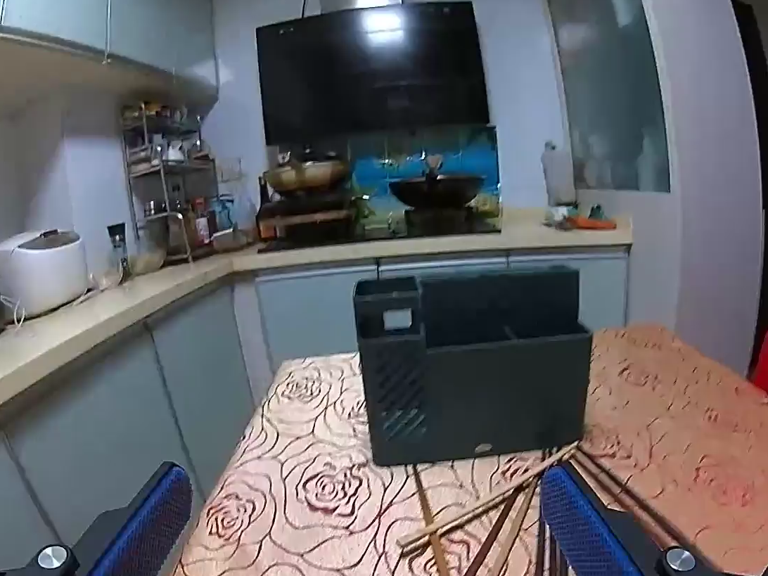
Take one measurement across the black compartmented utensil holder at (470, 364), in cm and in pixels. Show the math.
Real size: about 16.5 cm
Edge pixels: (468, 275), (485, 453)
Apparent size = sqrt((485 - 468)^2 + (453 - 275)^2) = 179 px
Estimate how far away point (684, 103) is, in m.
0.677
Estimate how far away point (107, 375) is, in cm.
69.3
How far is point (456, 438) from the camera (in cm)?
38.3
